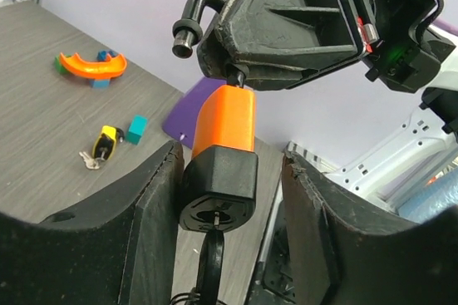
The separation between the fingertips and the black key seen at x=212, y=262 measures 2.0 in.
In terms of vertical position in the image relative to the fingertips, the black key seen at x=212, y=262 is further down.
